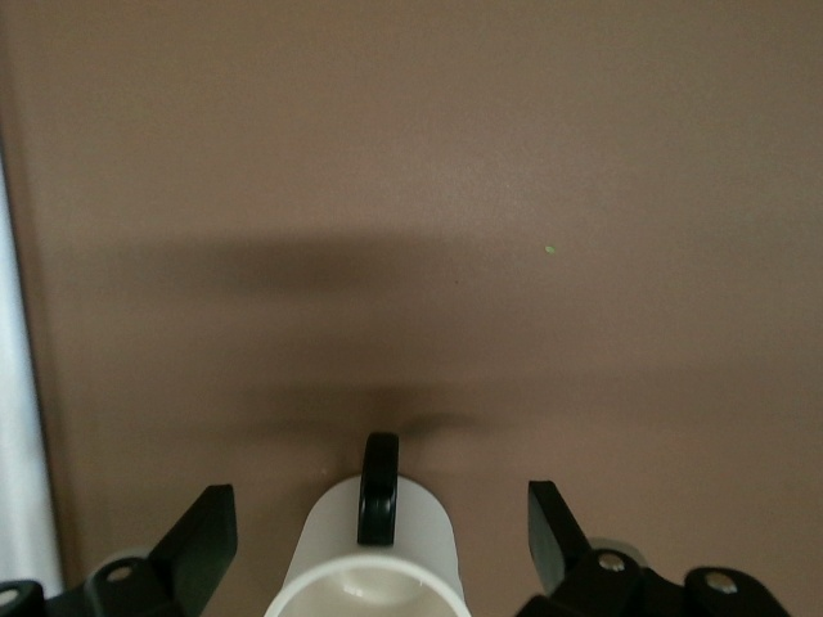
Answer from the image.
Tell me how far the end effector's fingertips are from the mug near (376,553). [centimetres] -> approximately 6.7 cm
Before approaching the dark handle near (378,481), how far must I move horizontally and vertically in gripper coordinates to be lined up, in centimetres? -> 0.5 cm to the left, then 2.6 cm down
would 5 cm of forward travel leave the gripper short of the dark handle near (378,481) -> yes
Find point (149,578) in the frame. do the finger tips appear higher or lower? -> higher
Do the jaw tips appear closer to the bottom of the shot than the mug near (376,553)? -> no
